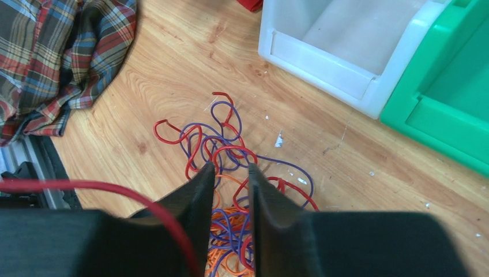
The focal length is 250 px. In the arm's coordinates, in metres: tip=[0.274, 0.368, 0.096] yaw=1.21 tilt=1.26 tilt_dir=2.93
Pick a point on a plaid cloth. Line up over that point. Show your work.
Plaid cloth: pixel (67, 37)
Spot straight below the gripper: (273, 189)
Offset right in the picture ≈ -0.263 m
Offset up in the picture ≈ 0.210 m
Picture right, in the arm's axes = (cos(yaw), sin(yaw)) = (cos(1.21), sin(1.21)) = (0.353, 0.936)
Picture up, in the arm's axes = (-sin(yaw), cos(yaw)) = (-0.936, 0.353)
Move = offset right × picture right + offset up × picture up = -0.263 × (0.353, 0.936) + 0.210 × (-0.936, 0.353) = (-0.289, -0.172) m
Target = tip + move = (0.274, 0.368) + (-0.289, -0.172) = (-0.015, 0.196) m
Distance to move = √((-0.289)² + (-0.172)²) = 0.336 m
Lined up already (within 0.02 m)? 0.336 ≥ 0.02, so no
